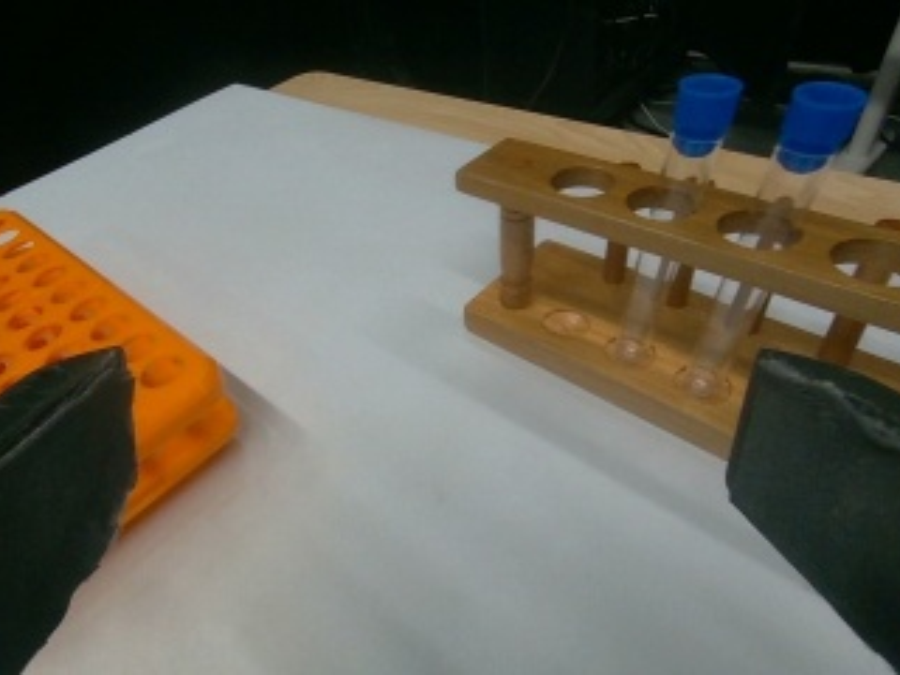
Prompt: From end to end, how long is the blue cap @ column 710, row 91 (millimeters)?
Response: 23

